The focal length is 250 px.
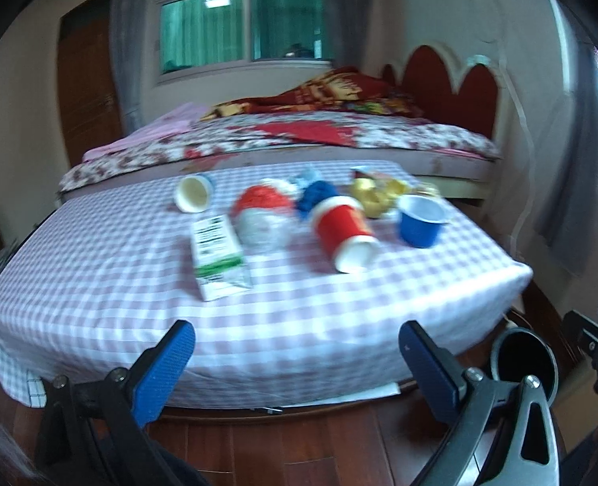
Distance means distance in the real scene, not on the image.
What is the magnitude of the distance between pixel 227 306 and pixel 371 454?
0.510m

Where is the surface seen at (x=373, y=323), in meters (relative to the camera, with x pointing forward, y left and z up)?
(0.236, -0.078, -0.083)

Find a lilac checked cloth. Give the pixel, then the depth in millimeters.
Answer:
(102, 267), 293 millimeters

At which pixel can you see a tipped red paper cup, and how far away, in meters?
(345,236), 0.267 meters

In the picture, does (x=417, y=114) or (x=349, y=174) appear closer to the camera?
(x=349, y=174)

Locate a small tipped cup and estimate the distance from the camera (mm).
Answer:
(194, 192), 426 mm

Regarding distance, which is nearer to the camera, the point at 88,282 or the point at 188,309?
the point at 188,309

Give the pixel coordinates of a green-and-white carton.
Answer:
[217, 256]

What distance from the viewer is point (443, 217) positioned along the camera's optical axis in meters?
0.306

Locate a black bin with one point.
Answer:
(524, 363)

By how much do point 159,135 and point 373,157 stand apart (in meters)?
0.813

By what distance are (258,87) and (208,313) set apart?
6.770 feet

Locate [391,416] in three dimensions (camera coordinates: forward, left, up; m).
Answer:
(0.467, -0.236, -0.432)

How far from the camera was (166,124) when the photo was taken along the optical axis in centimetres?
107.8

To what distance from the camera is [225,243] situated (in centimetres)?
28.1

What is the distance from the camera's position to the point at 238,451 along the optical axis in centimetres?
39.8

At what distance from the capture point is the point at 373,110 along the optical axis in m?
1.322

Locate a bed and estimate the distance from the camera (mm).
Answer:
[341,140], 714 mm

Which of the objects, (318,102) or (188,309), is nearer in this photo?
(188,309)

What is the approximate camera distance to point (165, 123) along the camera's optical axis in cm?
120.9

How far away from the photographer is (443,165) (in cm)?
80.9

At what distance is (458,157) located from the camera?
0.798 m

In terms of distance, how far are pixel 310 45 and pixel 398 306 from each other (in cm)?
239.9
